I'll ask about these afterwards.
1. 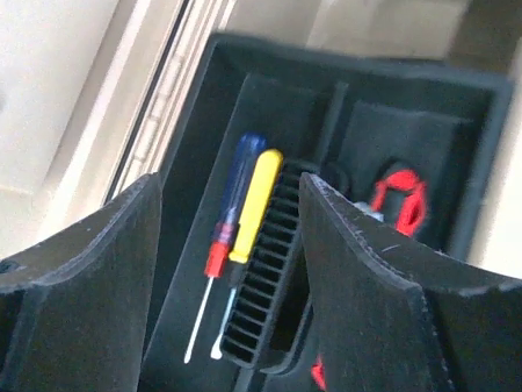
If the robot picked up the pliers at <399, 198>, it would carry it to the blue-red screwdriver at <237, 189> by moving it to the left in the frame.
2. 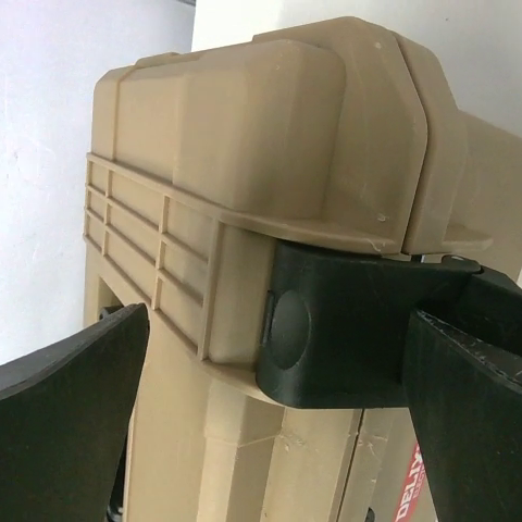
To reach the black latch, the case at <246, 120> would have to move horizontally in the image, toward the right.
